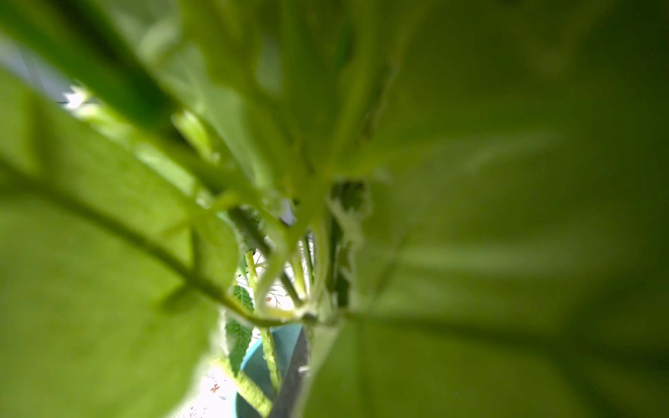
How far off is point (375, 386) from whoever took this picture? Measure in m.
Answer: ~0.064 metres
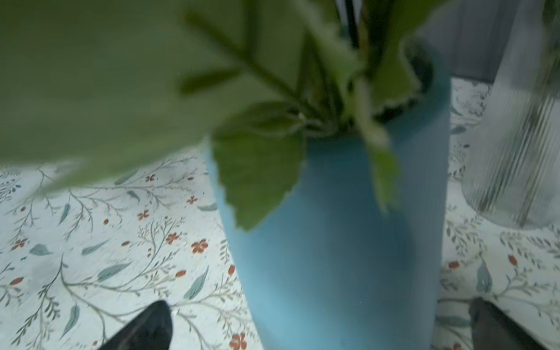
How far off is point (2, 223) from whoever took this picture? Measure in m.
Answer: ~0.418 metres
